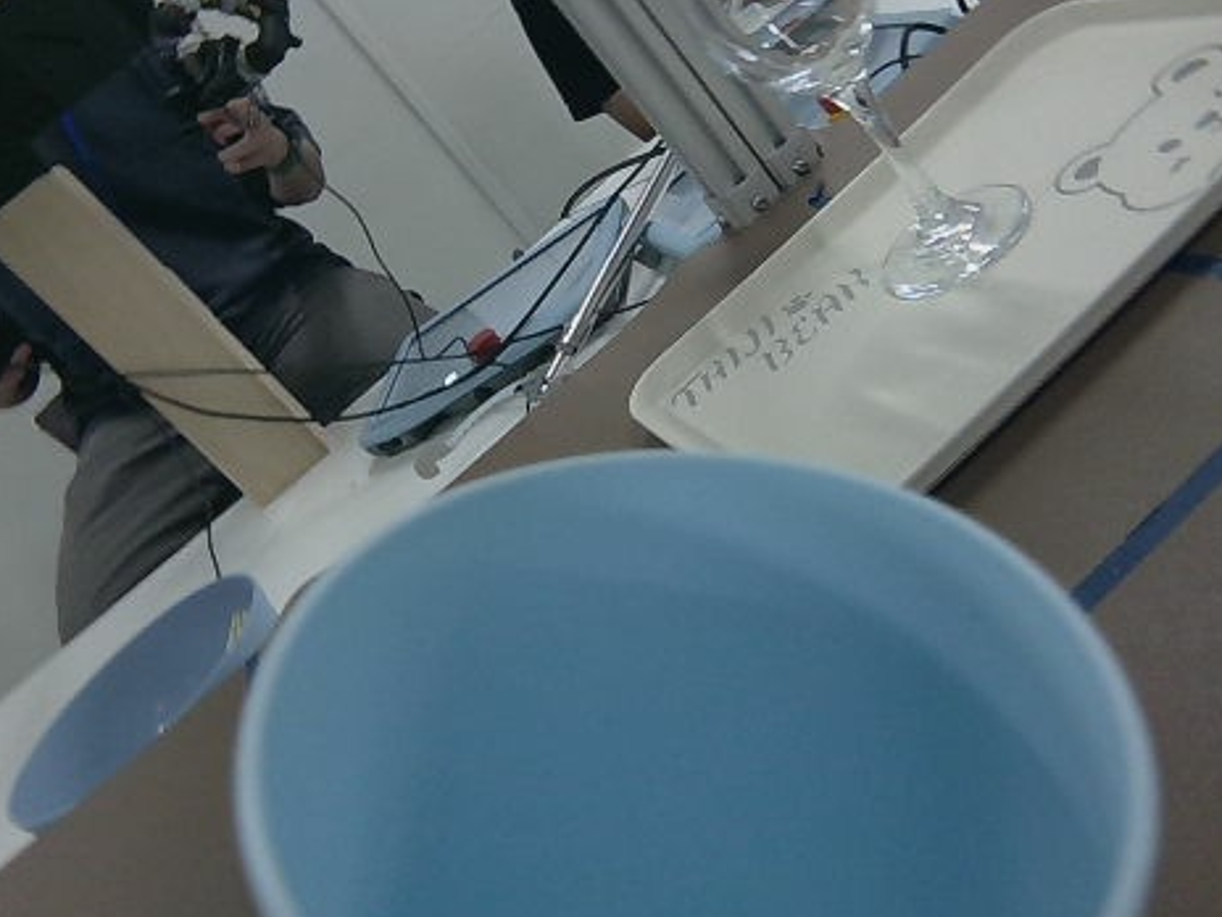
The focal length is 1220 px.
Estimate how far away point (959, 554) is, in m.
0.165
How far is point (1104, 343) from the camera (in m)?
0.418
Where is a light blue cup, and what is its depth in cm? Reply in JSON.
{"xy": [219, 625], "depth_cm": 83.3}
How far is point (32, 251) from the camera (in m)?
1.175
